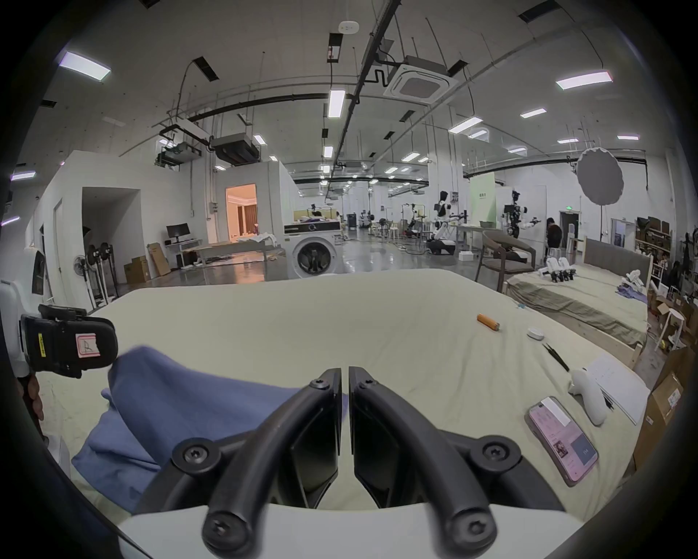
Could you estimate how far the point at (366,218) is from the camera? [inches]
310.8 in.
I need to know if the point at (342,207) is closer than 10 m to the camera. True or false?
True.
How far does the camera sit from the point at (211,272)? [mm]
4214 mm.
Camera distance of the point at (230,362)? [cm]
38.6 cm.
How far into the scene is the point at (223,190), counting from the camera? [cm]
581.4 cm.
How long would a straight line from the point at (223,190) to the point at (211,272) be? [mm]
3443 mm.
